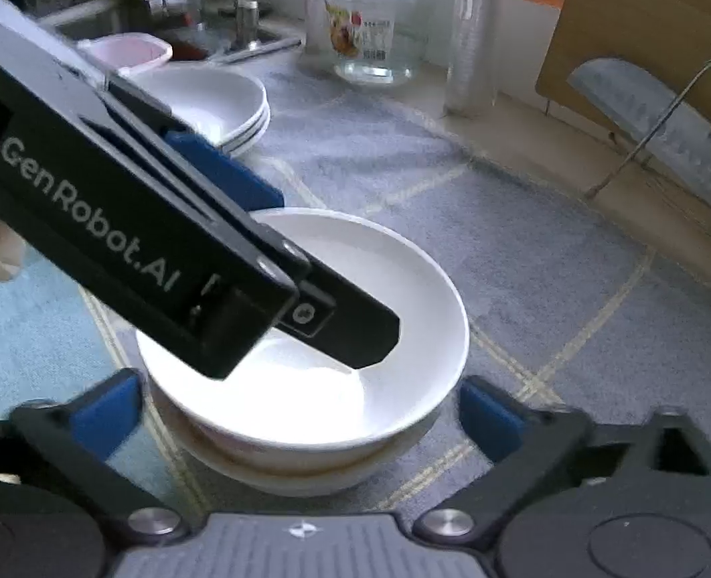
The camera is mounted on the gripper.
What's the range from the camera to point <541, 487>, in cm? Return JSON.
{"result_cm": 7.2}
Tell me the distance from the viewpoint to point <19, 379>. Give it in cm. Return JSON.
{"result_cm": 21.3}
depth of point <677, 142>
Give it in cm. Return JSON.
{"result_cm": 28.5}
Of the two, point <410, 461> and point <83, 243>, which is closest to the camera? Return JSON.
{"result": "point <83, 243>"}
Estimate the camera's range to point <455, 85>. Give it in cm. Return JSON.
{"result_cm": 43.0}
camera to point <589, 252> distance pls
Give it in cm. Return JSON.
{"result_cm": 30.6}
How long would a straight line from point <455, 85> to point <83, 243> be, in cm? Return JSON.
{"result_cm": 43.1}
